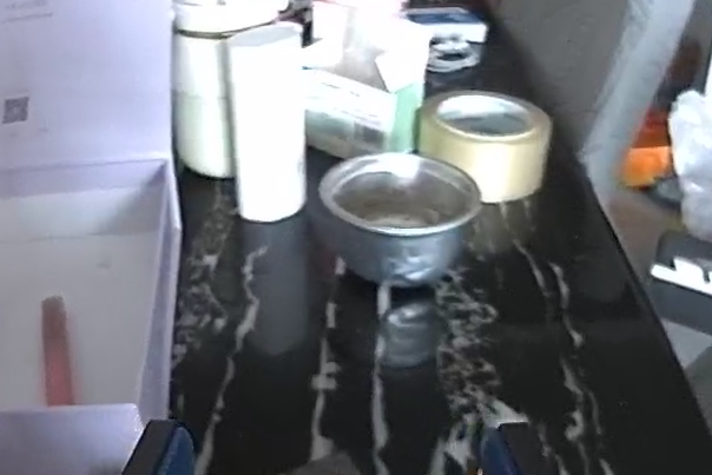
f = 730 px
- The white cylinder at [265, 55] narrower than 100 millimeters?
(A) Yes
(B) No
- A
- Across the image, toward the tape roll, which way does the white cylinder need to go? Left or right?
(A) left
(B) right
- B
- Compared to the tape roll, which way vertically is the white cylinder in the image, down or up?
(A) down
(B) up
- B
